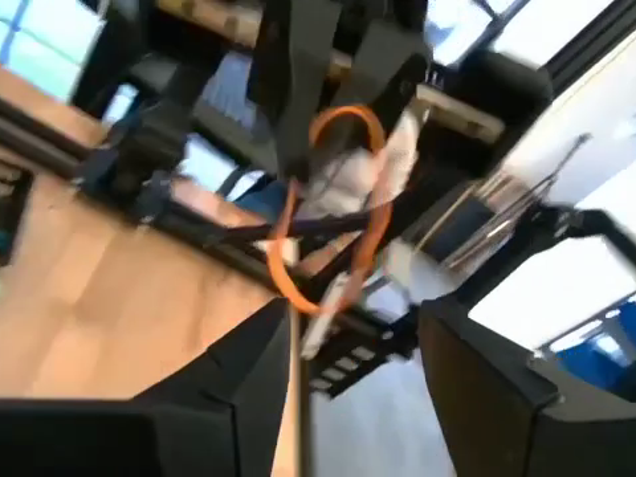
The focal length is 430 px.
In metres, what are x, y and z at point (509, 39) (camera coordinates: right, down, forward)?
(1.310, -1.366, 2.944)

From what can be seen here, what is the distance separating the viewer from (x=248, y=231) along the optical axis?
2.217ft

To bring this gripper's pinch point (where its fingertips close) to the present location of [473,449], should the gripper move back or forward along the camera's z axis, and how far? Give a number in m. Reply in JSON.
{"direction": "back", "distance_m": 0.032}

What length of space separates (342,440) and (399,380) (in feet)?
2.296

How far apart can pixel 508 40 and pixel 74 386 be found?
3.316 metres

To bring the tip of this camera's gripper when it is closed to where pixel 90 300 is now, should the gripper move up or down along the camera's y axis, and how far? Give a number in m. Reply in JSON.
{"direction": "down", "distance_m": 0.054}

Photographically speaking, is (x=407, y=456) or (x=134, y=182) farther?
(x=407, y=456)

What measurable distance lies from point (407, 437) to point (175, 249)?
6.047 ft

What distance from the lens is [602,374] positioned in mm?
3202

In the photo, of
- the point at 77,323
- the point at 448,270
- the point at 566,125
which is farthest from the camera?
the point at 448,270

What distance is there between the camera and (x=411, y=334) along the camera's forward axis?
0.859m

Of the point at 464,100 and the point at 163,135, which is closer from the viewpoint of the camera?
the point at 464,100

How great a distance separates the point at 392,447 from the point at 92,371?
1.828 metres

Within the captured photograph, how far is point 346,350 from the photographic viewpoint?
33.14 inches

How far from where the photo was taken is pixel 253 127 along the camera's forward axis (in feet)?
3.032

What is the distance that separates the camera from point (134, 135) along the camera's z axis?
0.546 meters

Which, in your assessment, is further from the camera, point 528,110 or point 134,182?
point 134,182

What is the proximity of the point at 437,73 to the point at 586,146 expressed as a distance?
344.8 centimetres

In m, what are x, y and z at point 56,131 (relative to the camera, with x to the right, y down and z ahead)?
(-0.390, -0.159, 0.630)

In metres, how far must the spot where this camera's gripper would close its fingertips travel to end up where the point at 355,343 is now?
0.752

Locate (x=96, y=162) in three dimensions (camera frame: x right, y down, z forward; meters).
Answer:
(-0.326, -0.112, 0.622)

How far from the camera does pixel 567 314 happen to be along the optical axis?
3.162 meters

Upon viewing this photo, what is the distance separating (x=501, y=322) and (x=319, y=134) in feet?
11.519

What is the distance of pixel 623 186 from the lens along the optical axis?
3016mm

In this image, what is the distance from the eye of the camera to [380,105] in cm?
18.3

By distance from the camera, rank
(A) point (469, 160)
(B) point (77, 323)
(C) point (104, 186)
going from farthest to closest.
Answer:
1. (C) point (104, 186)
2. (B) point (77, 323)
3. (A) point (469, 160)

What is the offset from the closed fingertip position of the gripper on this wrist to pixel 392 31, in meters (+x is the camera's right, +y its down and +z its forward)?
(0.022, -0.104, 0.065)
